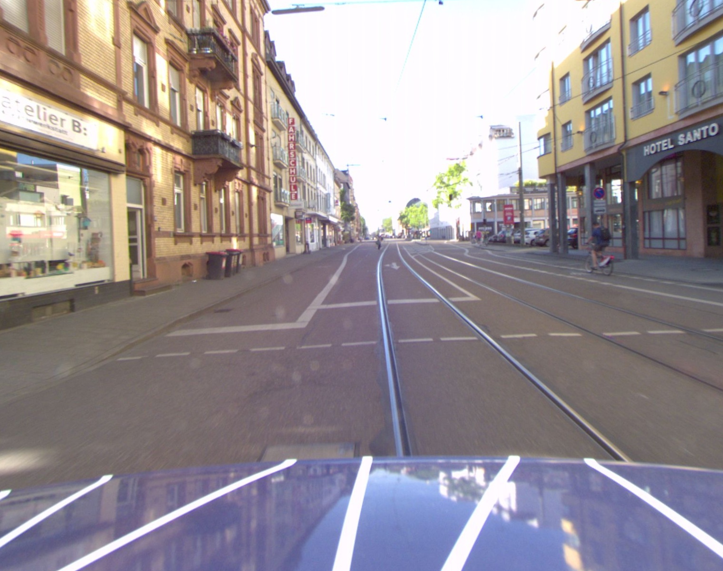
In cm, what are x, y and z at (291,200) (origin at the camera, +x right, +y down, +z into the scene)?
(-521, -642, 3227)

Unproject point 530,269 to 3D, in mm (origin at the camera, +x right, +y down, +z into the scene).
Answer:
(7230, -748, 18457)

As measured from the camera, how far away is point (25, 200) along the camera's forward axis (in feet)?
36.0

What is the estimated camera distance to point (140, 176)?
39.9 ft

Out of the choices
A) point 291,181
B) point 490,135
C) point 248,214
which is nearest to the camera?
point 248,214

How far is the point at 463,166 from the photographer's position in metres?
75.0

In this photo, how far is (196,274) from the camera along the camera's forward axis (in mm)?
15973

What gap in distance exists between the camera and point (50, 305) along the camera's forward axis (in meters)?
8.82

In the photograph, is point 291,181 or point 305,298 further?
point 291,181

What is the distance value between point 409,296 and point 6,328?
8.33 meters

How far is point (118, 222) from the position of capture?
10965mm

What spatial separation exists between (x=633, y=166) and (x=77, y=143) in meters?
20.3

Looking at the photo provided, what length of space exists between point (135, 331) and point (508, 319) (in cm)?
707

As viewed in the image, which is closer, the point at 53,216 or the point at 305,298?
the point at 53,216

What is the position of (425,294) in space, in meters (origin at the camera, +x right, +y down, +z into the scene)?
(1.74, 0.22, 11.67)

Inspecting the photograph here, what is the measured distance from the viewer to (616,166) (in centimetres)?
2445

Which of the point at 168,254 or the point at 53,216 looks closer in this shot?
the point at 53,216

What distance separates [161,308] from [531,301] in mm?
8862

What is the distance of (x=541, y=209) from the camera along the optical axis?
59.7 m

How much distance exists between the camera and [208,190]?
1765 cm

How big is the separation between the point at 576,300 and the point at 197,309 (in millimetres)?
9173

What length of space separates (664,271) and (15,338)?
17993mm

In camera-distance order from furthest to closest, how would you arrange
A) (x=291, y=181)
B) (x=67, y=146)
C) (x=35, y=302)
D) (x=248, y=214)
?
(x=291, y=181), (x=248, y=214), (x=67, y=146), (x=35, y=302)
